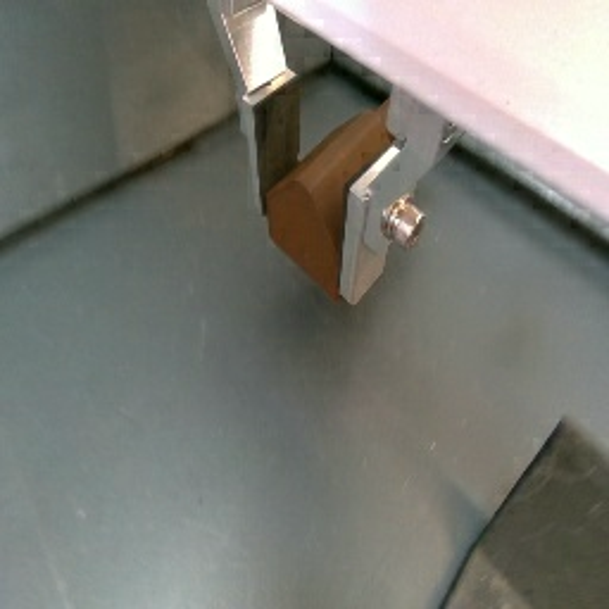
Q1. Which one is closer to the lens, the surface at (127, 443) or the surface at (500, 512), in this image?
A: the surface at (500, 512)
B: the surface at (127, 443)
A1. A

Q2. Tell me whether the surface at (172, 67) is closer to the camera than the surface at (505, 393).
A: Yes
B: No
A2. B

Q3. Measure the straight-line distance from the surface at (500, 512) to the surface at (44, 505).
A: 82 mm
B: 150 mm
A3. B

